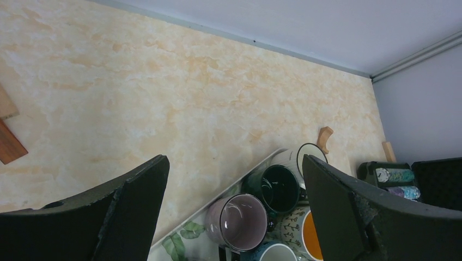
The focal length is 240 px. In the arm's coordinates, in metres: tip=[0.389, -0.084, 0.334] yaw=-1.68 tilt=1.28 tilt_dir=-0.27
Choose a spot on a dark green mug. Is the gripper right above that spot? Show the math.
Dark green mug: pixel (272, 184)
Spot straight below the gripper: (151, 199)
Gap right in the picture ≈ 0.240 m
Gap up in the picture ≈ 0.039 m
Picture right, in the arm's axes = (cos(yaw), sin(yaw)) = (cos(-1.68), sin(-1.68)) = (-0.109, -0.994)
Picture up, in the arm's axes = (-sin(yaw), cos(yaw)) = (0.994, -0.109)
Move = gap right × picture right + gap up × picture up = 0.240 × (-0.109, -0.994) + 0.039 × (0.994, -0.109) = (0.013, -0.243) m
Goal = tip + move = (0.389, -0.084) + (0.013, -0.243) = (0.402, -0.327) m
Length of the move = √(0.013² + (-0.243)²) = 0.243 m
Lined up (within 0.02 m)? 0.243 ≥ 0.02, so no
